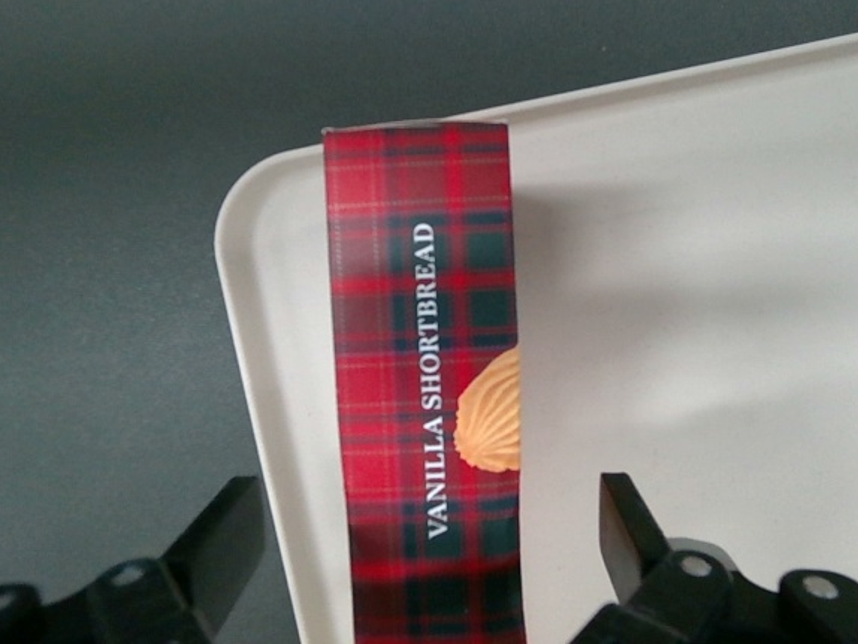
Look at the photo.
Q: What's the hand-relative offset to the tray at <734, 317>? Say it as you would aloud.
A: Twelve centimetres right / three centimetres up / seven centimetres forward.
